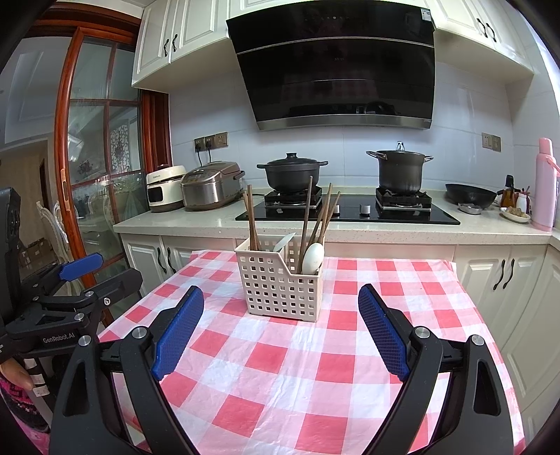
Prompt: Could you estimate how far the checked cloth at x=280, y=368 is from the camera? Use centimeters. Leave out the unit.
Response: 28.9

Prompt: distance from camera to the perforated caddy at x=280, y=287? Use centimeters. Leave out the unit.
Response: 37.7

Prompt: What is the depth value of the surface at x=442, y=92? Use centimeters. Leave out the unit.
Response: 76.2

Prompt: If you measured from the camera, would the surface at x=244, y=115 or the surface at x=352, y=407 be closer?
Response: surface at x=352, y=407

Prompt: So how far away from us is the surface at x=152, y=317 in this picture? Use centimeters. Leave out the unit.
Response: 40.6

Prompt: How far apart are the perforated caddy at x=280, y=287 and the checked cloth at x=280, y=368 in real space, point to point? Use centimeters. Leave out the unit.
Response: 14.3

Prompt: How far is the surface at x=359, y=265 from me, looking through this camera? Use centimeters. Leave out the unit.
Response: 57.9

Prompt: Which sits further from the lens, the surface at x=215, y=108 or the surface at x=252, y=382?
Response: surface at x=215, y=108

